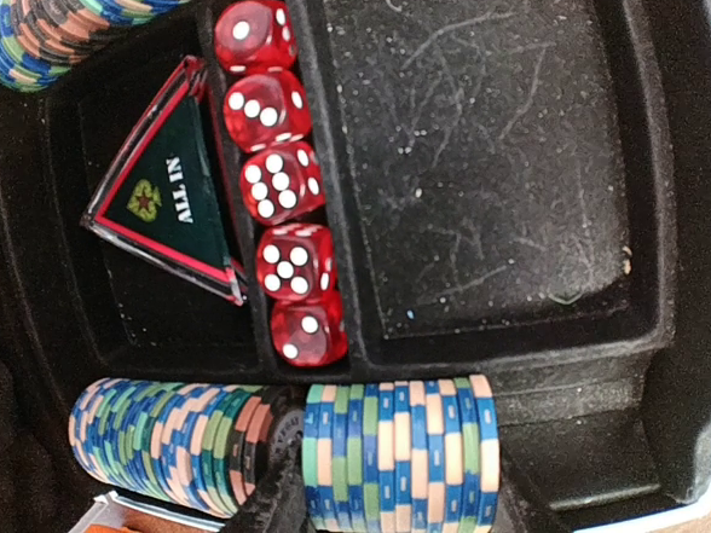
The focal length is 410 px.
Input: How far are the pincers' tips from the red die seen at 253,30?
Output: 10.9 cm
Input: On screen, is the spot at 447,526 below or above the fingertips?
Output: below
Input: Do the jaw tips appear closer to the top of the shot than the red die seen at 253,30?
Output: no
